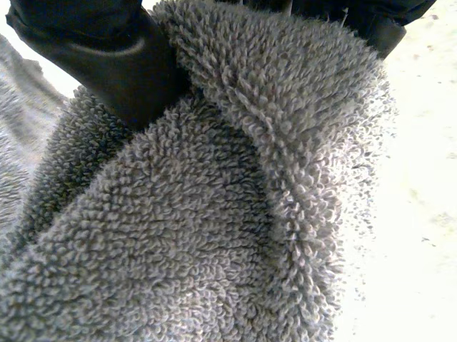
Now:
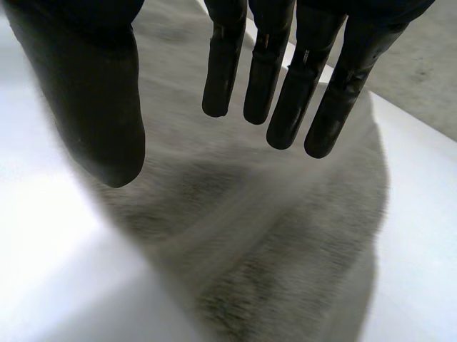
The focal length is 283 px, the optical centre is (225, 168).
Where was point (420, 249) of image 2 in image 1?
out of view
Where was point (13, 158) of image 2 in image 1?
out of view
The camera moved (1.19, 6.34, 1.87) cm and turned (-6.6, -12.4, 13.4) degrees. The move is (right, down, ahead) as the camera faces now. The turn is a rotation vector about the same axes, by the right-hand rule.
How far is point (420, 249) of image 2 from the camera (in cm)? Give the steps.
Match in image 1: out of view, so can't triangulate
Depth by eye ≈ 27.6 cm
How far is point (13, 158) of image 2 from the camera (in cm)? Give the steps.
Match in image 1: out of view, so can't triangulate
Depth by eye ≈ 21.5 cm
